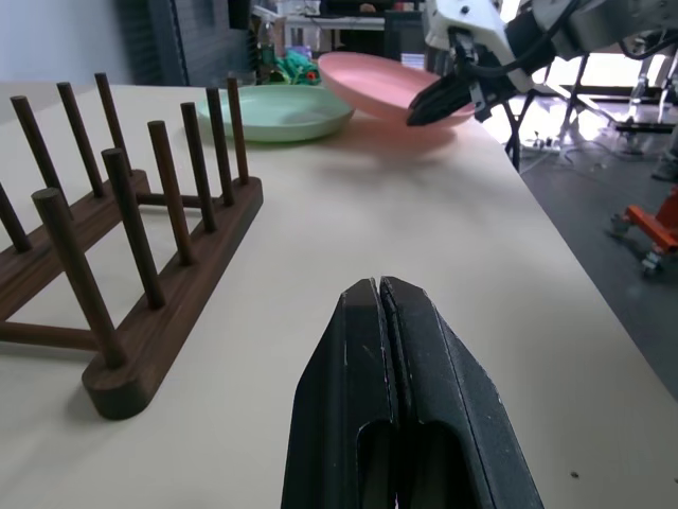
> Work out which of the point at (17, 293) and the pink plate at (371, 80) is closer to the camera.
The point at (17, 293).
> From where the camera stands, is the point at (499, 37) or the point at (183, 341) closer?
The point at (183, 341).
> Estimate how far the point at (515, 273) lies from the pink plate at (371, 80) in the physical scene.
~0.366 m.
